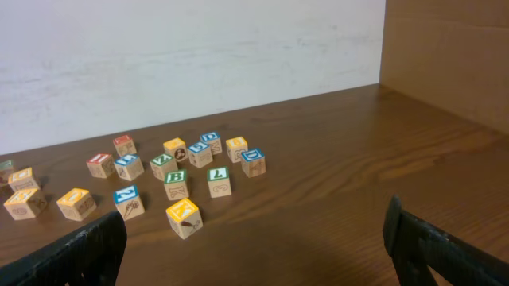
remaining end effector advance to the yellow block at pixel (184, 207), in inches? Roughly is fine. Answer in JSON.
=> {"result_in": 7}
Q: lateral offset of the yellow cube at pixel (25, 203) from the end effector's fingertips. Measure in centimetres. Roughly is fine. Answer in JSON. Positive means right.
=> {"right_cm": -31}
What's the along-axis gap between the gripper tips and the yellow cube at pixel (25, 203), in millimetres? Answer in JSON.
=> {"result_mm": 207}
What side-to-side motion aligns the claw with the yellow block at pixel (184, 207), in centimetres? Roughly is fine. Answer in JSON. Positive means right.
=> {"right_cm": -8}
